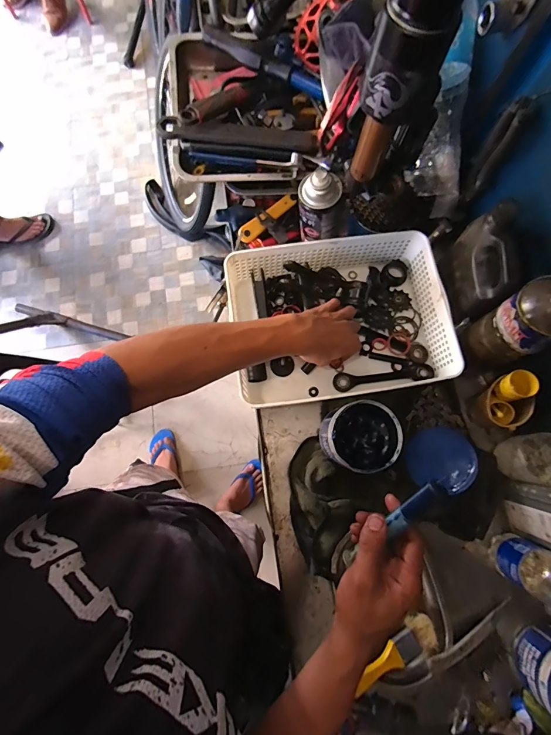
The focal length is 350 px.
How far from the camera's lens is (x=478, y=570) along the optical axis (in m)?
0.546

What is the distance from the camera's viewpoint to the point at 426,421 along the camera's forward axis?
0.584 m

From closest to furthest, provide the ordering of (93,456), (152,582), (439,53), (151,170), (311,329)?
(439,53) → (152,582) → (311,329) → (93,456) → (151,170)

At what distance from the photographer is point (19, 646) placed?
180mm

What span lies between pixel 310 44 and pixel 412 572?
2.611 ft

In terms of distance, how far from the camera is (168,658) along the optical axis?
0.823ft

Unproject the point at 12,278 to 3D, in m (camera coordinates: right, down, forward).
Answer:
(-1.177, -0.398, 1.571)

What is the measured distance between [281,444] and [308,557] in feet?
0.579

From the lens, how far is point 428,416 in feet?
1.930

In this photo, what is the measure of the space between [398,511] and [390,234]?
0.417 meters

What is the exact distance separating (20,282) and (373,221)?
1.655 metres

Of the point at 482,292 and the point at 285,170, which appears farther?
the point at 285,170

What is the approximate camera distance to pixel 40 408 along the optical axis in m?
0.263

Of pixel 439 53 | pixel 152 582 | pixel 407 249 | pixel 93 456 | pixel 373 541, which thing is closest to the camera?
pixel 439 53

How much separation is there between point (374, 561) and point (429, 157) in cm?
60.1

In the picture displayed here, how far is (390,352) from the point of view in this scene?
1.927ft

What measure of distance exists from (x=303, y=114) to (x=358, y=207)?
8.89 inches

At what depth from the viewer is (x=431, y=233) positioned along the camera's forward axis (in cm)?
64.9

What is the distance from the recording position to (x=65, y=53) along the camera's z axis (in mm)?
1867

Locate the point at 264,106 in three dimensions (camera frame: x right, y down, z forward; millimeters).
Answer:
(-21, -470, 633)

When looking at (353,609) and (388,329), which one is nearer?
(353,609)

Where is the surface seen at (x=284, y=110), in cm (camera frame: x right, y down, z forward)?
(1.6, -45.8, 62.4)

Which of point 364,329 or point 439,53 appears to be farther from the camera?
point 364,329
